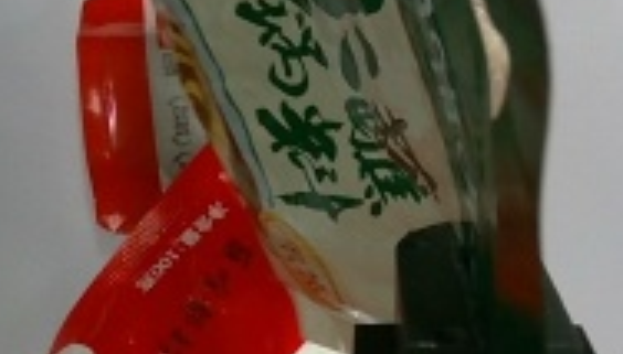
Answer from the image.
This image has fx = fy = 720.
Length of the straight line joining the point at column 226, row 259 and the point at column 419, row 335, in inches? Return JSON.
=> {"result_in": 6.2}
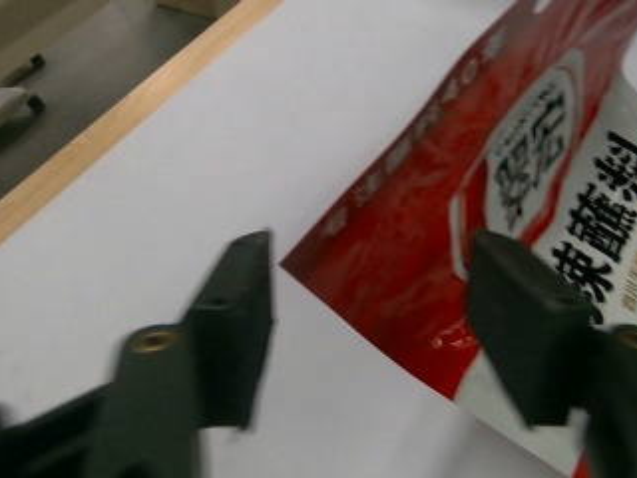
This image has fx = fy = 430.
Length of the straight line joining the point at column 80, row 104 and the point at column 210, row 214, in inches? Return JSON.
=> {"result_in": 61.4}
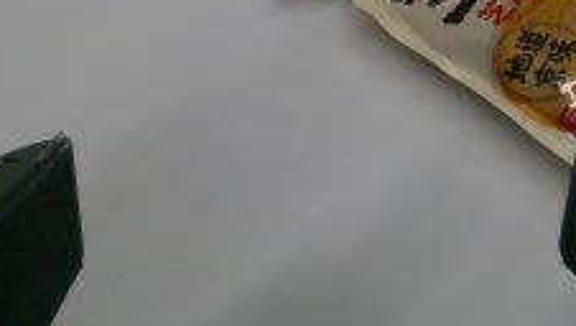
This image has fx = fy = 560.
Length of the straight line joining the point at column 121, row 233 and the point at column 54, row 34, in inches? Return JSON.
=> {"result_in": 3.6}
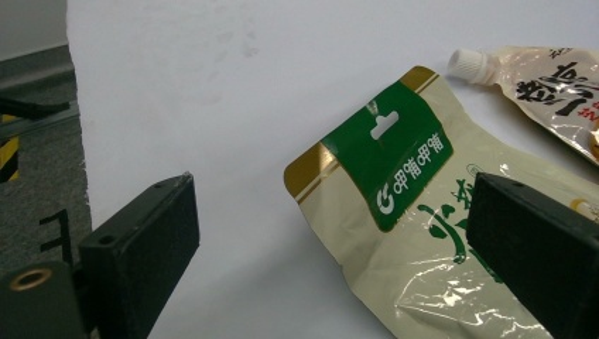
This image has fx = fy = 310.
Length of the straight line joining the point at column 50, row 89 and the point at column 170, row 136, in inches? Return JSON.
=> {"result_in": 52.7}
